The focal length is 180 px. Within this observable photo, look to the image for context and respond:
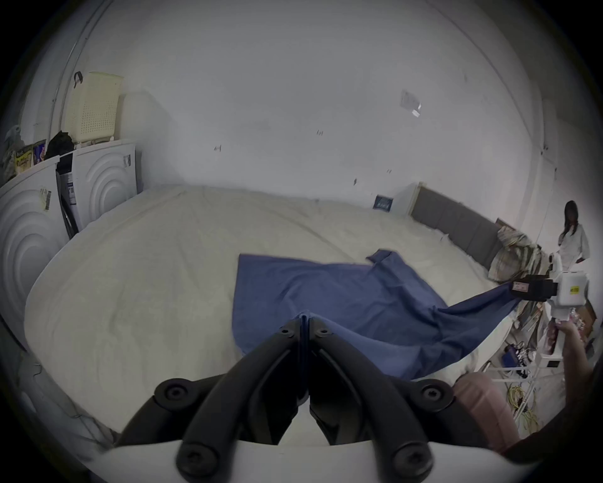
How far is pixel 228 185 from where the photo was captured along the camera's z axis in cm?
110.2

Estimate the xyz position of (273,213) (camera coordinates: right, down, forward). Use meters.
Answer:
(-0.125, -0.127, 0.776)

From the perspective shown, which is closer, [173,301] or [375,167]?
[173,301]

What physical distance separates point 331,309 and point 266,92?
1204 millimetres

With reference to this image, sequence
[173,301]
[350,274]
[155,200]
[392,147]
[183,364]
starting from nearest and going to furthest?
[183,364] < [173,301] < [350,274] < [155,200] < [392,147]

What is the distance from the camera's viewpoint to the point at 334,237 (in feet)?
2.258

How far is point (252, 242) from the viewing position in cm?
54.2

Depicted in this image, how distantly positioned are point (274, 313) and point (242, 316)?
63mm

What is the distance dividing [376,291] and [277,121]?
3.547 feet

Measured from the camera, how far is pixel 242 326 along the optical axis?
296 millimetres

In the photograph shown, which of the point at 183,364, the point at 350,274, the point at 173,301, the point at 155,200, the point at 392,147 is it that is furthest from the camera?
the point at 392,147

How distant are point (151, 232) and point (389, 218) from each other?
1301 millimetres

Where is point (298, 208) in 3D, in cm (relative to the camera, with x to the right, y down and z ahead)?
(-2.0, -17.8, 92.2)

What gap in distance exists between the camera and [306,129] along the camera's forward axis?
1007 mm

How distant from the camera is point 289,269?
18.46 inches

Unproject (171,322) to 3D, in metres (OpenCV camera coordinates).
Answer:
(-0.246, 0.150, 0.257)

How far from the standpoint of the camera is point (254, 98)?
850mm

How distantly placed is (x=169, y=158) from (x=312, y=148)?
3.241ft

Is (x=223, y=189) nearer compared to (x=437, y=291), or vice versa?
(x=437, y=291)

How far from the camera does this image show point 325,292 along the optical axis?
42.1 centimetres

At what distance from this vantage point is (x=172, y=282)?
0.332 meters

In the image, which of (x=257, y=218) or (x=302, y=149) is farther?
(x=302, y=149)

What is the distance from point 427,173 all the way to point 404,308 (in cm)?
147.0
